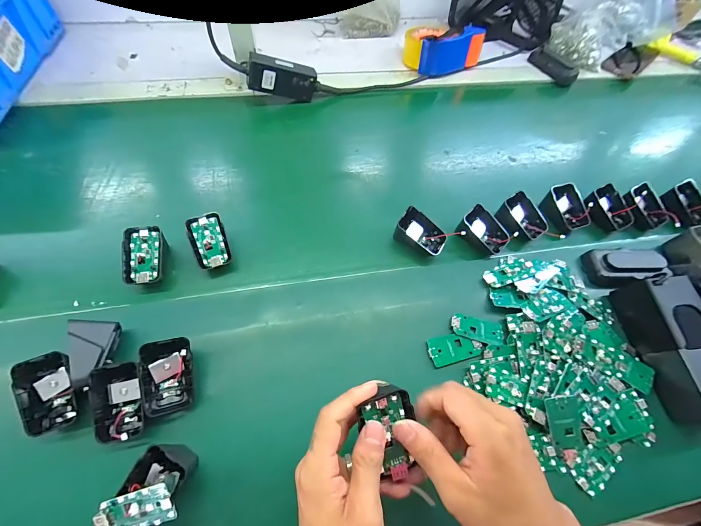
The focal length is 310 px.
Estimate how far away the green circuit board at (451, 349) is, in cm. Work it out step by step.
Edges: (430, 359), (482, 343)
Actual span ≈ 6.3 cm
Apparent span = sqrt((482 - 430)^2 + (359 - 343)^2) = 54 px
Depth = focal length * actual span / apparent span = 310 * 6.3 / 54 = 36.2 cm
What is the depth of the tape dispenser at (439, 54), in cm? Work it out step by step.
Edges: (402, 51), (481, 50)
Actual span ≈ 16.4 cm
Apparent span = sqrt((481 - 402)^2 + (51 - 50)^2) = 79 px
Depth = focal length * actual span / apparent span = 310 * 16.4 / 79 = 64.4 cm
